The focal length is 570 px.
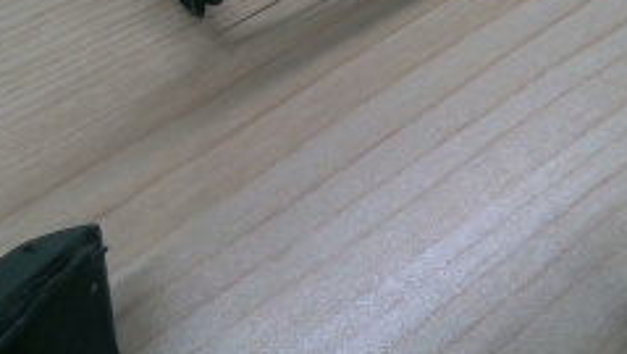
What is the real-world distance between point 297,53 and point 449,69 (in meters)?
0.03

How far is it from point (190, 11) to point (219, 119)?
31 mm

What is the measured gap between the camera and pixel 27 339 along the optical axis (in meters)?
0.06

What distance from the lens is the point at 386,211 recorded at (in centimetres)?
10.6

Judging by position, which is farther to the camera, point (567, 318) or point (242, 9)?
point (242, 9)

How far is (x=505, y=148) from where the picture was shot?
0.367 feet

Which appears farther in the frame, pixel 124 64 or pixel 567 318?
pixel 124 64

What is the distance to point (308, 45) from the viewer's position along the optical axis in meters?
0.13

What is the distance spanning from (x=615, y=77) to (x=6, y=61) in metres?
0.13

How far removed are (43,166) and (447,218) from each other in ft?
0.26

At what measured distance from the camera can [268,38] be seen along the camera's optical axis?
0.419 feet

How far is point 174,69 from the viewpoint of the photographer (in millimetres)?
124

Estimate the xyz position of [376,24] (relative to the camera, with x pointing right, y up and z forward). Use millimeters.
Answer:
(14, 34, 129)

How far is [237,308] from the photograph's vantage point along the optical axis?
0.10 meters

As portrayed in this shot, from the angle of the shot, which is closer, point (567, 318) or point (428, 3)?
point (567, 318)

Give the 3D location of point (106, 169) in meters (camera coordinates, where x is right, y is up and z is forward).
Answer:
(-0.040, 0.001, 0.112)

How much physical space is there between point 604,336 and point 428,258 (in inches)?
1.26

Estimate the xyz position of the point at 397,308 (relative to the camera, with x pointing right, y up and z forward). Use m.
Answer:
(0.014, -0.023, 0.096)

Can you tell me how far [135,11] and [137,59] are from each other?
0.01 meters

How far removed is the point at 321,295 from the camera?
98mm

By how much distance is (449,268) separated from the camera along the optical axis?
0.10 meters
